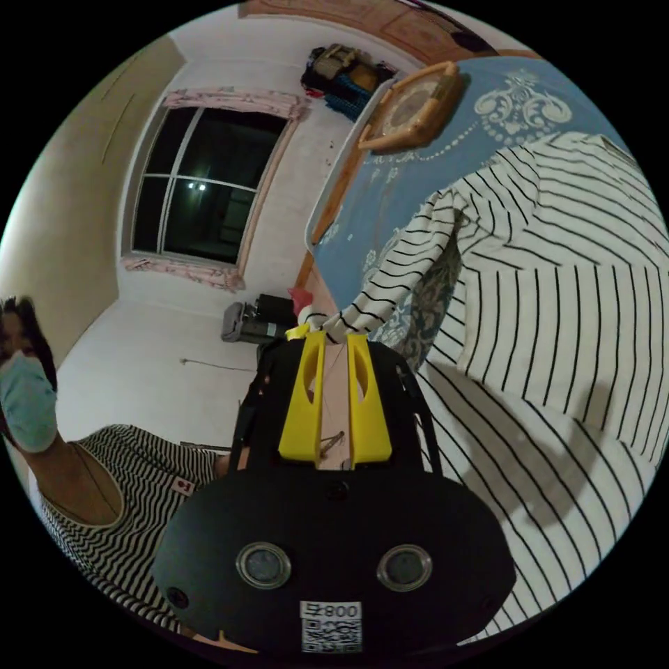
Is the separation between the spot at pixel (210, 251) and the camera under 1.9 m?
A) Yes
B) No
B

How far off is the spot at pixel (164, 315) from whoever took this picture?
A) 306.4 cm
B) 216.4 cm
A

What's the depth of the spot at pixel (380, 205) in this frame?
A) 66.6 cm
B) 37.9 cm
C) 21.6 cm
A

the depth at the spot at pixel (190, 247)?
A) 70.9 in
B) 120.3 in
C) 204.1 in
B

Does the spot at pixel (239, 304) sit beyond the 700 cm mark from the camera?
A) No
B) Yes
A

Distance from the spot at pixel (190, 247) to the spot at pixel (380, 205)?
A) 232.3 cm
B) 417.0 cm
B

